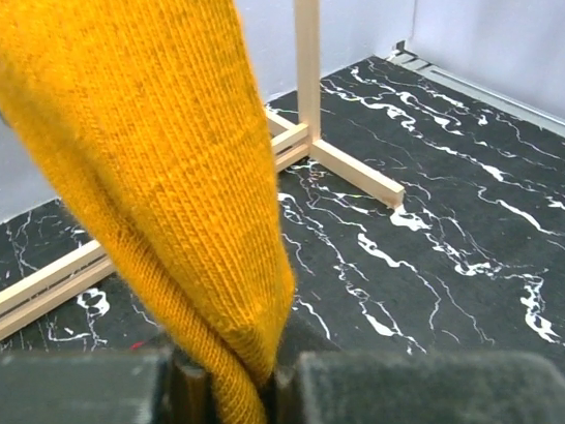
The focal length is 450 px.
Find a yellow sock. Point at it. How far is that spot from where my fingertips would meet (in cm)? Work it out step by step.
Where the fingertips would meet: at (246, 272), depth ≈ 14.9 cm
Yellow sock: at (105, 49), depth ≈ 6.0 cm
Ahead = object depth - fingertip depth = 6.0 - 14.9 = -8.9 cm
Right of the fingertips ≈ -1.8 cm
Down from the fingertips ≈ -4.1 cm
Distance = sqrt(ahead^2 + right^2 + down^2) = sqrt((-8.9)^2 + (-1.8)^2 + (-4.1)^2) = 10.0 cm
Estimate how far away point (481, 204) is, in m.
0.457
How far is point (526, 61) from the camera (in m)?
0.595
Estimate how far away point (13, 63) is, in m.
0.060
